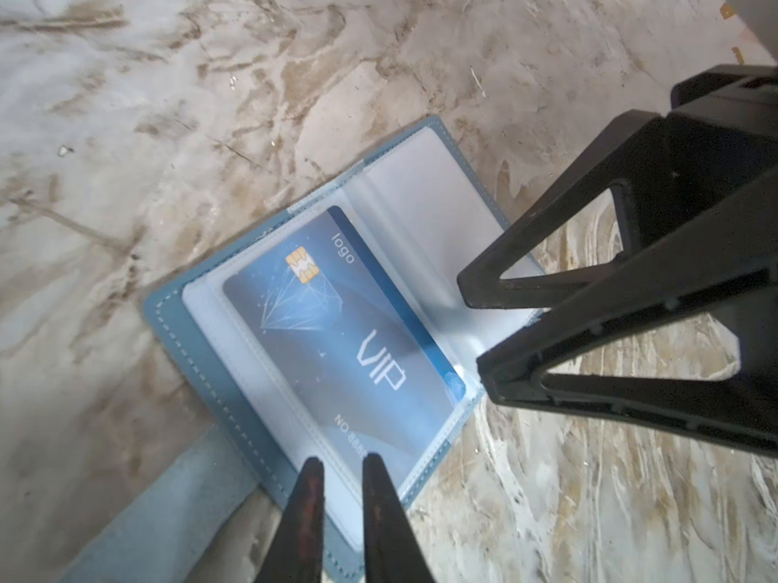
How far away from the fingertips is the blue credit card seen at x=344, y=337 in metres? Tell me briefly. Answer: The blue credit card seen at x=344, y=337 is located 0.046 meters from the end effector's fingertips.
